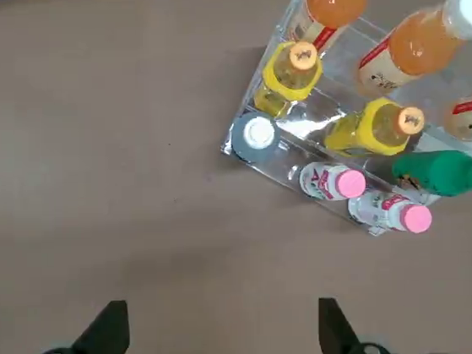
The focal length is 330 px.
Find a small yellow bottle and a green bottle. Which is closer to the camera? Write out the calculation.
Small yellow bottle: at (381, 130), depth ≈ 36.9 cm
Green bottle: at (441, 172), depth ≈ 43.1 cm
Depths: 36.9 < 43.1
Closer to the camera: small yellow bottle
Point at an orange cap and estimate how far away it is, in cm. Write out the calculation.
Pixel: (304, 55)
Endpoints: (289, 55), (317, 55)
Span in the image = 317 − 289 = 28 px
Real span ≈ 2.9 cm
Distance from the camera = focal length × real span / span in the image = 330 × 2.9 / 28 = 34.2 cm
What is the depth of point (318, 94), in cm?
54.5
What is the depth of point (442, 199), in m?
0.664
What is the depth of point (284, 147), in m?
0.633
